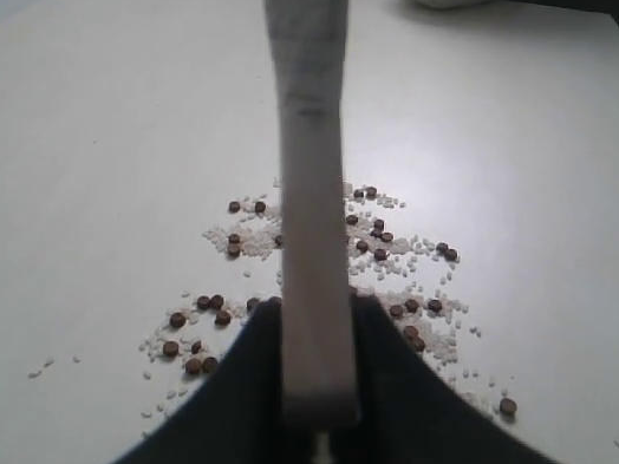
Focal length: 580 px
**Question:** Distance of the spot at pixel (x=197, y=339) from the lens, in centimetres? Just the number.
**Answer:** 30.5

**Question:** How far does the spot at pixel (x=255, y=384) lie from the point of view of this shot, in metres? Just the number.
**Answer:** 0.086

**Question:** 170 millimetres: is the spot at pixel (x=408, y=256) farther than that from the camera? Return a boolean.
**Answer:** True

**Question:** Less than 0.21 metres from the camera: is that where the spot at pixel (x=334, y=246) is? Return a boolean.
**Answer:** True

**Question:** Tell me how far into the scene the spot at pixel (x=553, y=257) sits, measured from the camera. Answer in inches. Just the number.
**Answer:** 15.0

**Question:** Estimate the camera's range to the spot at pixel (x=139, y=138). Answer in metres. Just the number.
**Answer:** 0.449

